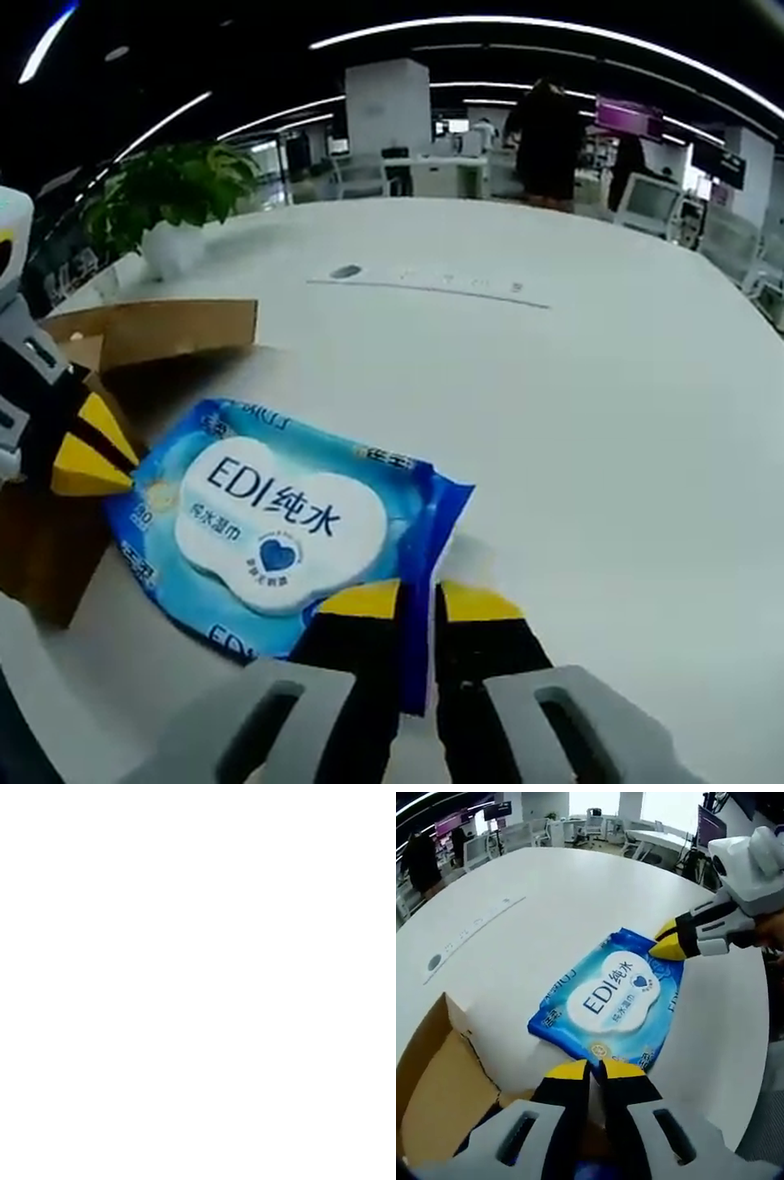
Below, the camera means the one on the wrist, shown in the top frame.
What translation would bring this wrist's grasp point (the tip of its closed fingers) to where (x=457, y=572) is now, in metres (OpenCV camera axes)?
(0.010, 0.018, 0.021)

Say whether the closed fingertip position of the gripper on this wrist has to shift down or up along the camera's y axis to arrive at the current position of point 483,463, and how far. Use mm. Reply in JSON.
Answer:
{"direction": "up", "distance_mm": 25}

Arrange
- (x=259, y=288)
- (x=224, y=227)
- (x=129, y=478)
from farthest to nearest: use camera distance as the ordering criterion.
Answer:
(x=224, y=227), (x=259, y=288), (x=129, y=478)

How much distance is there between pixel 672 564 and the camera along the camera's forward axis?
0.393 feet

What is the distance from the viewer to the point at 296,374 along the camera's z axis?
0.271 meters

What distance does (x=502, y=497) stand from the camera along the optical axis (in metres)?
0.170

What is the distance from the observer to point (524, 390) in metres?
0.231

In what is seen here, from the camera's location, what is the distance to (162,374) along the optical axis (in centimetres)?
30.2

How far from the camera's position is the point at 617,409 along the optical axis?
0.685ft

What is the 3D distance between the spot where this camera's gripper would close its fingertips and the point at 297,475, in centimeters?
7.7

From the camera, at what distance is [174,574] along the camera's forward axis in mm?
122

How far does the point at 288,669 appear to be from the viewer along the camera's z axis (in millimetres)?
49

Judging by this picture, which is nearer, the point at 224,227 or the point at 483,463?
the point at 483,463

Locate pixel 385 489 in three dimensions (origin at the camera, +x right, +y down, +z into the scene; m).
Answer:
(-0.003, 0.043, 0.148)

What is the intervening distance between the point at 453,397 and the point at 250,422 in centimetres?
13.2

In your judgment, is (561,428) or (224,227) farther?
(224,227)

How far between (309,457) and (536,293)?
1.011ft

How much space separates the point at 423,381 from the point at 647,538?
0.181 meters

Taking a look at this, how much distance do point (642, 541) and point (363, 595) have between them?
149mm

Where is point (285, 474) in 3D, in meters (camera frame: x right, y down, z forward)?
(-0.051, 0.038, 0.156)

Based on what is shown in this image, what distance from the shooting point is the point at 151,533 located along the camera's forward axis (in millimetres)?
136

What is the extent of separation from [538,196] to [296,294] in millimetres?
2513

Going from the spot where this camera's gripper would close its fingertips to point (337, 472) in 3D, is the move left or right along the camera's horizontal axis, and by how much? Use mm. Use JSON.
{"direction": "left", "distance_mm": 46}

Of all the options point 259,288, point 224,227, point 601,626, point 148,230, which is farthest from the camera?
point 224,227

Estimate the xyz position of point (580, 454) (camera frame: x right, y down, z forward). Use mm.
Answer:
(114, 37, 184)

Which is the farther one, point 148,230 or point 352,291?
point 148,230

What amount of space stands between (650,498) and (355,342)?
10.01 inches
